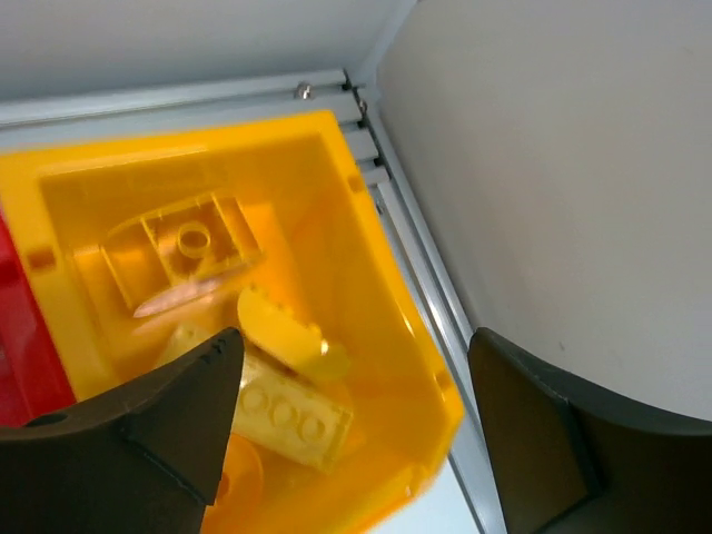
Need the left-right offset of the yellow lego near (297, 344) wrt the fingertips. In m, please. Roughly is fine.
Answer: 0.03 m to the left
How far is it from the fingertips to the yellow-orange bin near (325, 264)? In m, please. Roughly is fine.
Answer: roughly 0.07 m
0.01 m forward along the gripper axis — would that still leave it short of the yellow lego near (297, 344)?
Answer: yes
